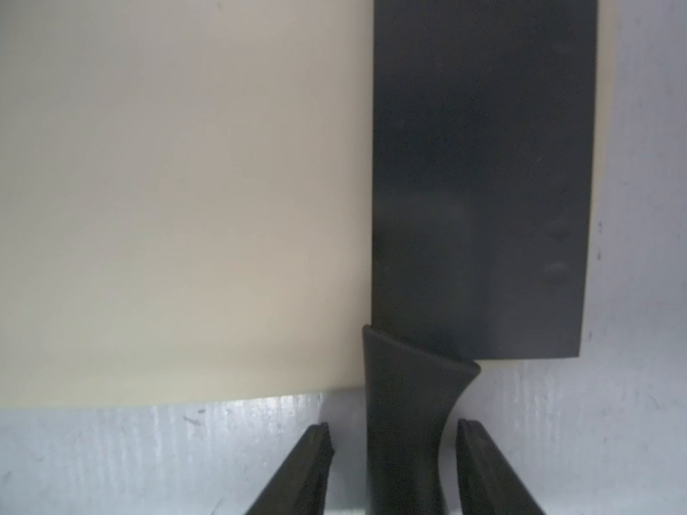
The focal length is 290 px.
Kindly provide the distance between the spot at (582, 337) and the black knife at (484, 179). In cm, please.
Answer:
5.9
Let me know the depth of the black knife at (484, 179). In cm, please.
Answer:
8.6
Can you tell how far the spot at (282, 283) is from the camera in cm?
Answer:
9.3
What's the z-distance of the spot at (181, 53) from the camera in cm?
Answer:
8.7
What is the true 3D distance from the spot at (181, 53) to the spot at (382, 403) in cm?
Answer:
11.2
